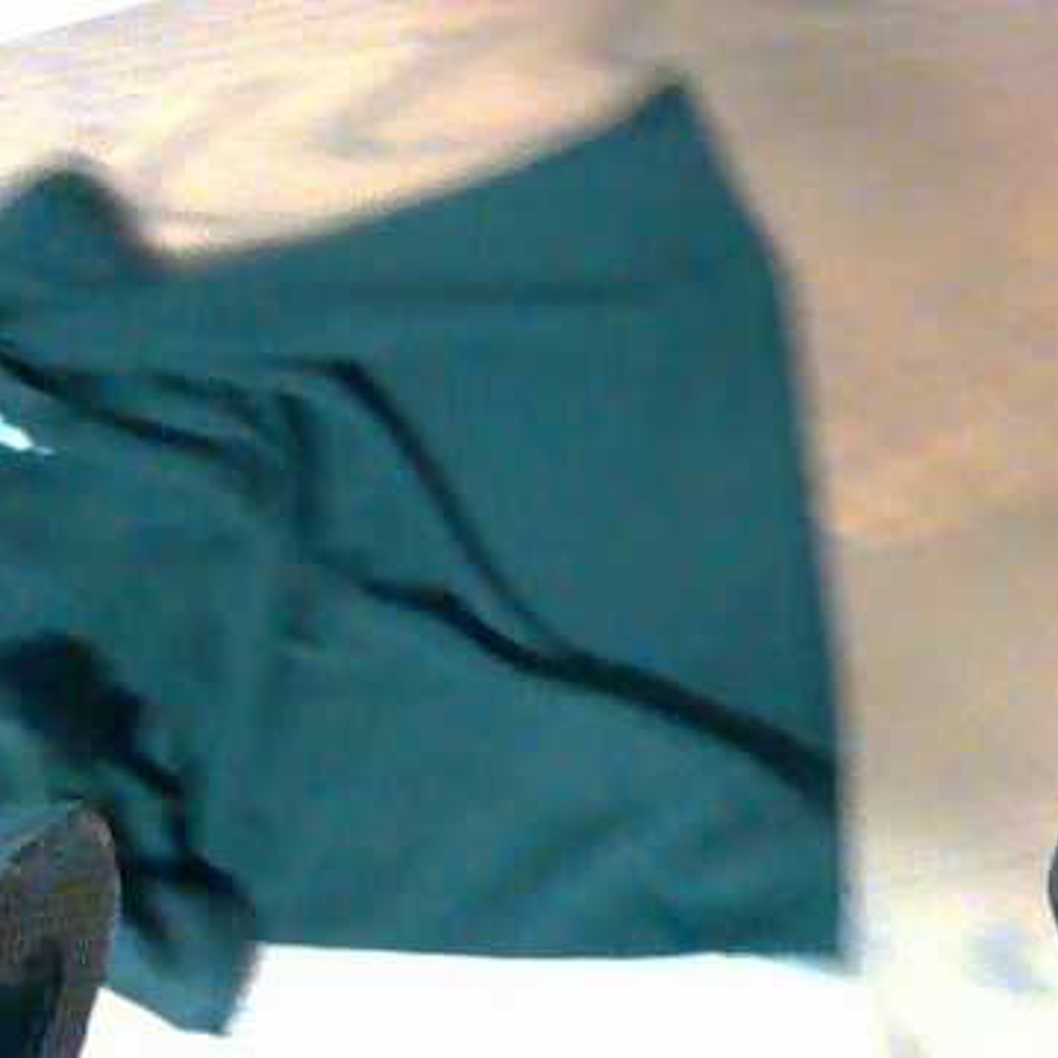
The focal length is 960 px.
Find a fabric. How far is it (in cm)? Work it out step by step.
Pixel: (333, 501)
Opposite edges: (281, 249), (371, 948)
Size in the image = sqrt((371 - 281)^2 + (948 - 249)^2) = 705 px
True size ≈ 34.0 cm
Depth = focal length * true size / size in the image = 960 * 34.0 / 705 = 46.3 cm
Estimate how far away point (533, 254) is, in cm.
46.2
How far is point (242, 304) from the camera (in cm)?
46.6
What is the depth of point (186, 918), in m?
0.446
